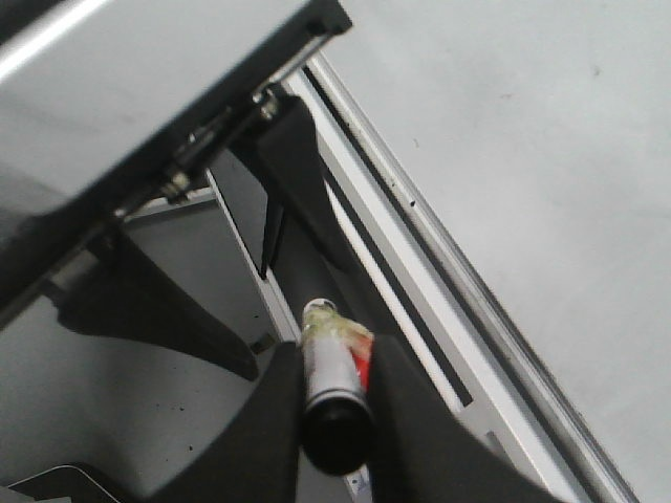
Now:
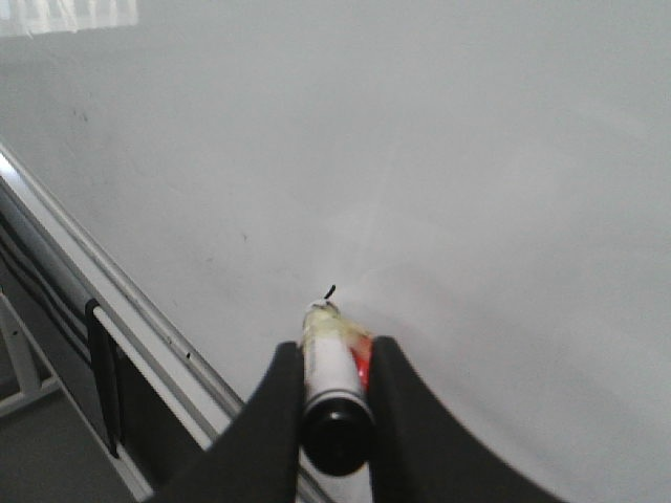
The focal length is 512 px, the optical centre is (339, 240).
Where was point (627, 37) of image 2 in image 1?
out of view
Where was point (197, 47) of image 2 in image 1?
out of view
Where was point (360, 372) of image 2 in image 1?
moved
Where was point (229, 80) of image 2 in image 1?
out of view
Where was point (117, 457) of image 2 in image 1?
[265, 280]
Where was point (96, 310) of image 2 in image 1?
hidden
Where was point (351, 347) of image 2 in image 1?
moved
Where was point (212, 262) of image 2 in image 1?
[508, 99]
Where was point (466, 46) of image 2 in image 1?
out of view
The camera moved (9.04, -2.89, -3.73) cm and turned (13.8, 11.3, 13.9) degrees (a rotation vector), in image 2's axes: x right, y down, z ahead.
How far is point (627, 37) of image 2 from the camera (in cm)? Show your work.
Same point in image 1: out of view, so can't triangulate
Depth ≈ 11.8 cm
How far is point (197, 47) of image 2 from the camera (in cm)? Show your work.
Same point in image 1: out of view, so can't triangulate
Depth ≈ 23.4 cm
